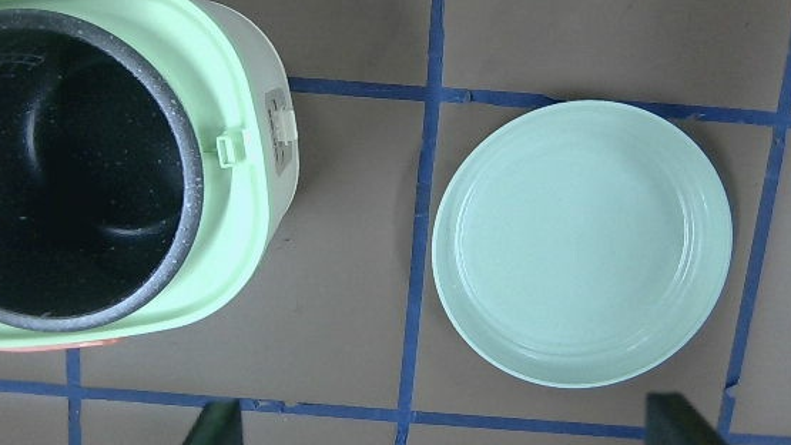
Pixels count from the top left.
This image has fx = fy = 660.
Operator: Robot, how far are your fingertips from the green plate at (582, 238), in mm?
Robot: 323 millimetres
